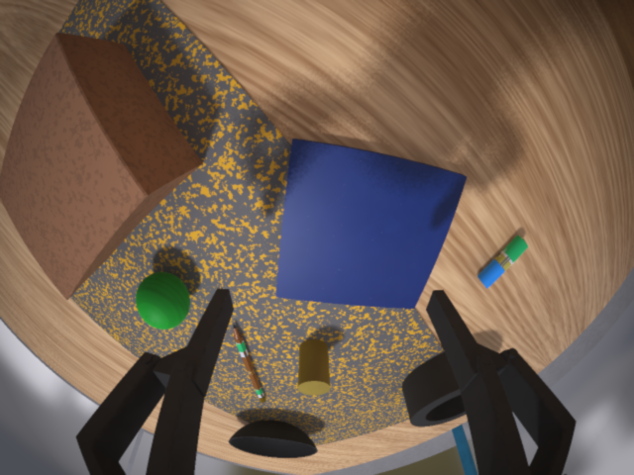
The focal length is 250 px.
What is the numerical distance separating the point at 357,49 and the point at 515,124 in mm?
118

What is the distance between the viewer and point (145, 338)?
0.214 metres

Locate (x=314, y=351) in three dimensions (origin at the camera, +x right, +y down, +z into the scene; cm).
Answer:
(-0.2, 9.4, 19.3)

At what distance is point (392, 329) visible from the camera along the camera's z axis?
202mm

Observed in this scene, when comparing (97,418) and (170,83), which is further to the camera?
(170,83)

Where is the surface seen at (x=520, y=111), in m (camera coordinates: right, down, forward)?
(0.140, -0.087, 0.118)

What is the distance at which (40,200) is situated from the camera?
7.8 cm

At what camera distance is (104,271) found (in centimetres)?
17.3

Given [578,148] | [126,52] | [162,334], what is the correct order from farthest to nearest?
[162,334]
[578,148]
[126,52]

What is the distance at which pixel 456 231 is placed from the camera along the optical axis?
161 millimetres

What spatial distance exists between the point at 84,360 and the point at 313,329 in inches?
17.08

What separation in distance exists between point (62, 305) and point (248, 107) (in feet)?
1.149

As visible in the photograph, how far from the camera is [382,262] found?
161 millimetres

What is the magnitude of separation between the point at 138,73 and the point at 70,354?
499 millimetres

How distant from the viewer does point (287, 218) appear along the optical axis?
14.5 cm

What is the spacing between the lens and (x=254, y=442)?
0.311 metres

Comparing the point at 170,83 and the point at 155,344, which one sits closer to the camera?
the point at 170,83
